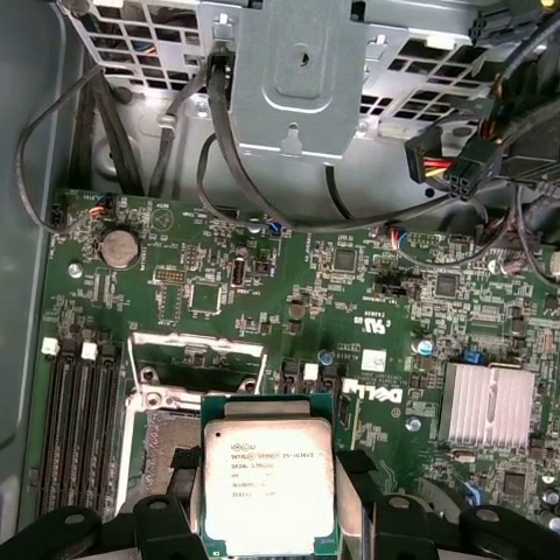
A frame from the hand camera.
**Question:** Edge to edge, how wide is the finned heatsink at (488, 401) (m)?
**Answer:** 0.047 m

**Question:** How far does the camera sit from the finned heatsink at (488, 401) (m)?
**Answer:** 0.246 m

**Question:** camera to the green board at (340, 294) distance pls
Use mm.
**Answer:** 254 mm

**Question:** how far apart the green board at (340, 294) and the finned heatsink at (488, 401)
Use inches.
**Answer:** 3.8 in

